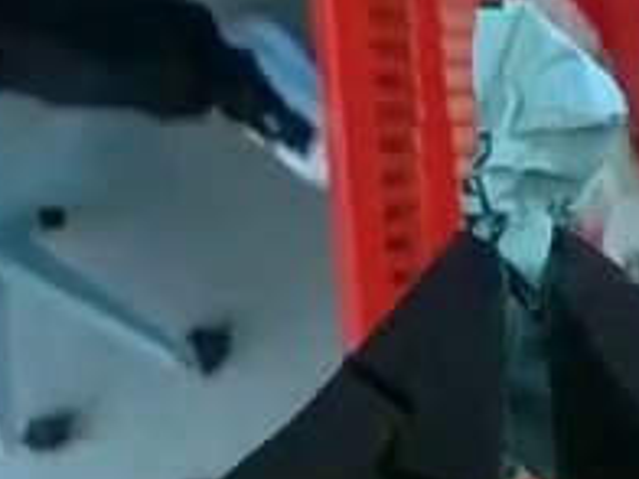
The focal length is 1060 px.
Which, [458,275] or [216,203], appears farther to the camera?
[216,203]

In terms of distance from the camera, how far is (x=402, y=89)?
23.0 centimetres

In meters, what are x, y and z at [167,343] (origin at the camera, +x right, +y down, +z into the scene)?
(-0.187, 0.128, 1.409)

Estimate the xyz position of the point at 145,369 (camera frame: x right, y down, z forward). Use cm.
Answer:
(-23.0, 17.1, 150.3)

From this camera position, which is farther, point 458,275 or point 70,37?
point 70,37

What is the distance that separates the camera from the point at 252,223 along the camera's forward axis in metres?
1.355

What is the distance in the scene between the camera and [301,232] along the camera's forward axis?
1.311 meters

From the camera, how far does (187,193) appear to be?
55.60 inches

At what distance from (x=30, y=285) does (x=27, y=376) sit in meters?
0.234

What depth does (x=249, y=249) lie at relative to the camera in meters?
1.365

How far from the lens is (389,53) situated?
22.6cm

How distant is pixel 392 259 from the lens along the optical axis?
0.229 meters

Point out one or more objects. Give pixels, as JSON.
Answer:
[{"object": "crumpled packet", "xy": [529, 219]}]

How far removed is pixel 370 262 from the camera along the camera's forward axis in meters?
0.224

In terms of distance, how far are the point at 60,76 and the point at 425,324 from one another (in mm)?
981

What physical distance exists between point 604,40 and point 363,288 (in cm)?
8.0

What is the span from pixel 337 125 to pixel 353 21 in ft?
0.073
